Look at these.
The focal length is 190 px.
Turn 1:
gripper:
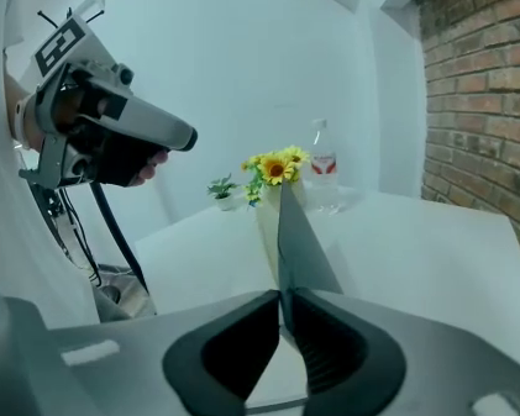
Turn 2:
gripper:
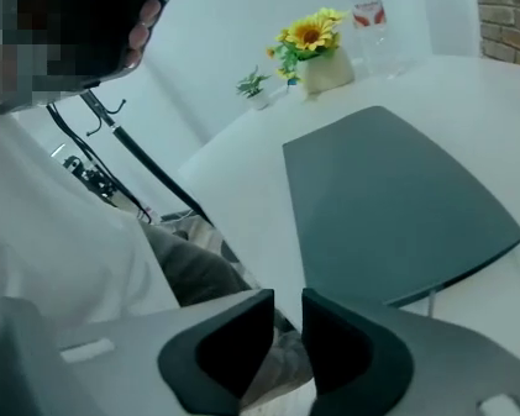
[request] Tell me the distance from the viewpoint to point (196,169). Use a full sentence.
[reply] The camera is separated from point (196,169) by 43.6 cm.
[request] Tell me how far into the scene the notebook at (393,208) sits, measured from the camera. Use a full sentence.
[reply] Along the camera's viewing axis, the notebook at (393,208) is 13.2 cm out.
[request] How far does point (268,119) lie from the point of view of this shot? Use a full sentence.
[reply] The camera is separated from point (268,119) by 40.4 cm.
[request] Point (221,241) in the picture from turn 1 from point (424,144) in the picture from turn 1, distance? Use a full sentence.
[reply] The vector from point (221,241) in the picture from turn 1 to point (424,144) in the picture from turn 1 has a length of 81.5 cm.
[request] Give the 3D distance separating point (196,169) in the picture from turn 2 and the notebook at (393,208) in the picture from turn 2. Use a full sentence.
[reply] The estimated distance from the notebook at (393,208) in the picture from turn 2 to point (196,169) in the picture from turn 2 is 41.3 cm.
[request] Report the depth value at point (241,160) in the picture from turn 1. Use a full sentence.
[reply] Point (241,160) in the picture from turn 1 has a depth from the camera of 90.5 cm.
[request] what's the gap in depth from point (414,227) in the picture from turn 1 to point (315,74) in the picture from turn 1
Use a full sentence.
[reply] Compared with point (414,227) in the picture from turn 1, point (315,74) in the picture from turn 1 is farther from the lens by 35.7 cm.
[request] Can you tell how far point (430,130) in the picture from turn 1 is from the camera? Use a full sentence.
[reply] The z-distance from the camera to point (430,130) in the picture from turn 1 is 49.3 cm.
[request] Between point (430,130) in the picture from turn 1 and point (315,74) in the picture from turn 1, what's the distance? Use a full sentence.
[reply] The real-world distance between point (430,130) in the picture from turn 1 and point (315,74) in the picture from turn 1 is approximately 53.0 cm.
